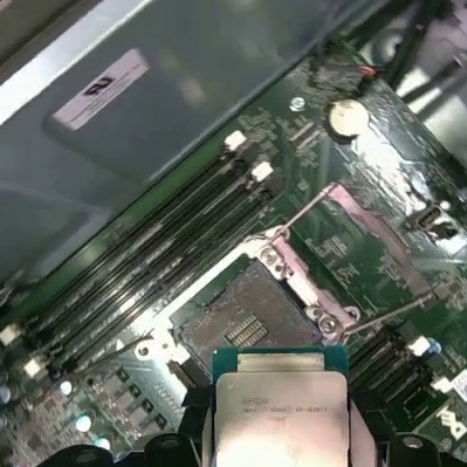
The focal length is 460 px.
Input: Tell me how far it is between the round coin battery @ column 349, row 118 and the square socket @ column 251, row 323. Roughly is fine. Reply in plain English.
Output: The square socket @ column 251, row 323 lies at a distance from the round coin battery @ column 349, row 118 of about 12 cm.
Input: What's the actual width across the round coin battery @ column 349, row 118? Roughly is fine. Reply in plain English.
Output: For the round coin battery @ column 349, row 118, the width is 2 cm.
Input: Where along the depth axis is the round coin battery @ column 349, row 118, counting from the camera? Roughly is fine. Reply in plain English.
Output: In this image, the depth of the round coin battery @ column 349, row 118 is roughly 24 cm.
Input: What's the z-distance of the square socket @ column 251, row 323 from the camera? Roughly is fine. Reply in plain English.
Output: Measured from the camera, the square socket @ column 251, row 323 is 24 cm away.
